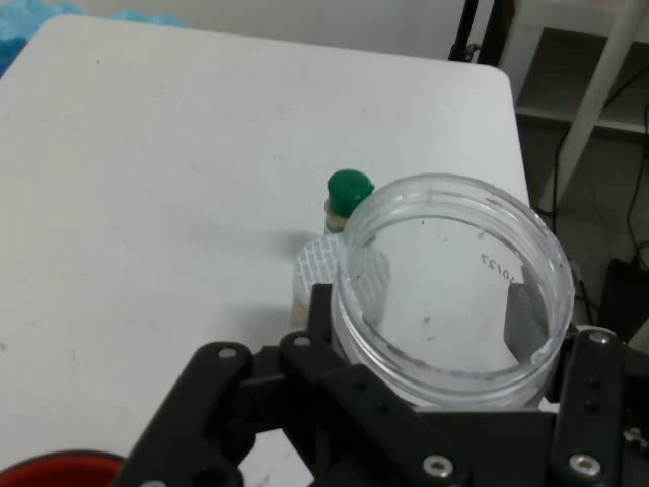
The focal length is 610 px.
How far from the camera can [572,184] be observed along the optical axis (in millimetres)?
1494

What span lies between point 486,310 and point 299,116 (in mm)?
551

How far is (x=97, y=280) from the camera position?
1.766 ft

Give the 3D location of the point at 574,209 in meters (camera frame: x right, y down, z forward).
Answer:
(0.579, -0.078, 1.437)

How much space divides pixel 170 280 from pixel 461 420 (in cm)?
45.7

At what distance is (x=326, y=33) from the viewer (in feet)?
3.990

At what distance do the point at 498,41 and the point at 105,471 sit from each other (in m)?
1.361

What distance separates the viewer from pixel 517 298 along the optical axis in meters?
0.185

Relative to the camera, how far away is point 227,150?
661 mm

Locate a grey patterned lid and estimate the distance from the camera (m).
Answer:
[316,266], 0.413 m

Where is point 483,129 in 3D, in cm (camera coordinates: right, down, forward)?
(18.4, -13.3, 71.9)

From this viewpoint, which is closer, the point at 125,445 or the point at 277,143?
the point at 125,445

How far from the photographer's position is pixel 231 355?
140 millimetres

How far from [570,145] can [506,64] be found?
219 mm

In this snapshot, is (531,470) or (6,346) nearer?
(531,470)

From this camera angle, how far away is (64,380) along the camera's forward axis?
0.475 meters

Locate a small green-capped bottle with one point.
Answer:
[347,198]

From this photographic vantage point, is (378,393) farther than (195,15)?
No

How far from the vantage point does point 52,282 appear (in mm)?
534
